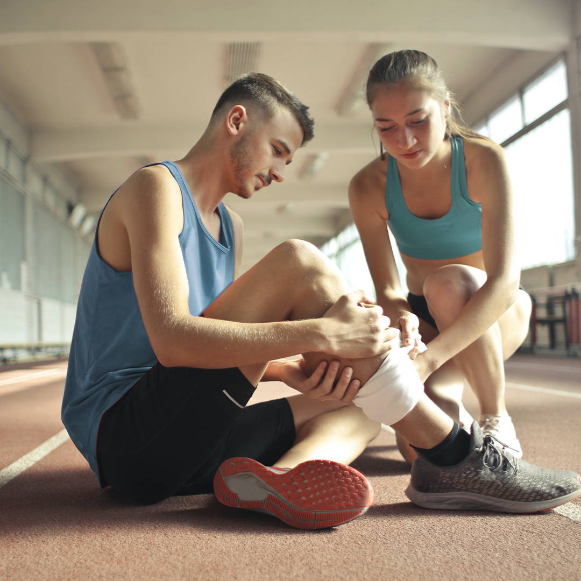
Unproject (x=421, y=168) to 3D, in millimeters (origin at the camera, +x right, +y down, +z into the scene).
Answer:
(458, -428, 2016)

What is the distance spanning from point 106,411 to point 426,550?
760mm

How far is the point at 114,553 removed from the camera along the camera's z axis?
3.67 ft

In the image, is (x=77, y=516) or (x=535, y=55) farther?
(x=535, y=55)

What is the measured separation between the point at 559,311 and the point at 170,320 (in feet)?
30.0

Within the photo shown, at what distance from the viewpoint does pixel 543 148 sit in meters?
8.82

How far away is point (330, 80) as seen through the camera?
383 inches

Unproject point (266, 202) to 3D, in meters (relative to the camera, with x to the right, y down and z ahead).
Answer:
(-0.64, -2.30, 15.01)

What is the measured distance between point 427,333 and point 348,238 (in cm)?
1753

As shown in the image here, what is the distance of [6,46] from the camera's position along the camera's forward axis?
328 inches

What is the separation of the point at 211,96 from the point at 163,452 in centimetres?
970

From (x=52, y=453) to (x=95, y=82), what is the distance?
858 centimetres

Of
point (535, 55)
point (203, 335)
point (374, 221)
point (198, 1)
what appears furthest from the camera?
point (535, 55)

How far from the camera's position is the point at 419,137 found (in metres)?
1.82

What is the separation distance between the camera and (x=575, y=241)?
784 cm

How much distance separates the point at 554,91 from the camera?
849 cm

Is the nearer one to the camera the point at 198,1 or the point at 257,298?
the point at 257,298

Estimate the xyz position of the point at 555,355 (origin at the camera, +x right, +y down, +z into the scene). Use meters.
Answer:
(3.98, 0.97, 8.63)

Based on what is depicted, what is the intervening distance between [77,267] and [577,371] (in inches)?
577

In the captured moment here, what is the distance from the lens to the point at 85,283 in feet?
4.82

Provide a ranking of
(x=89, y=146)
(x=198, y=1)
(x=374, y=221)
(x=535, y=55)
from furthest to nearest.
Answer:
(x=89, y=146)
(x=535, y=55)
(x=198, y=1)
(x=374, y=221)

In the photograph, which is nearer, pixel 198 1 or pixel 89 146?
pixel 198 1

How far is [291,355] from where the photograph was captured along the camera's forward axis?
1.22 metres
